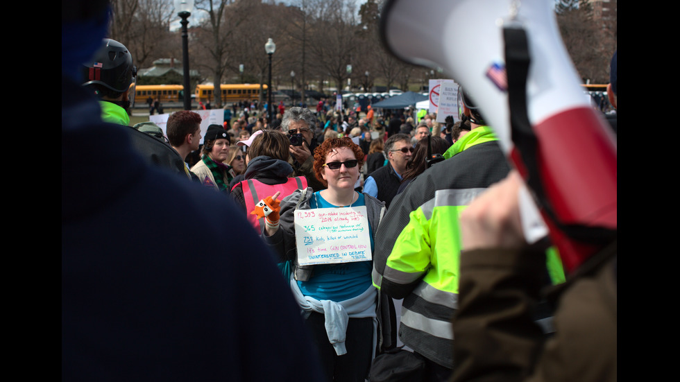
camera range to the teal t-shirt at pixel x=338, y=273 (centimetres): 387.8
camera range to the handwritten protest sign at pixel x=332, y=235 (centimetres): 383.1
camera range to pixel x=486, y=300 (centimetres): 190.7
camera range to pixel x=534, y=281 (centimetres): 188.0
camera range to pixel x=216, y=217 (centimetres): 190.6
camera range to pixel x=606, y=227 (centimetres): 176.3
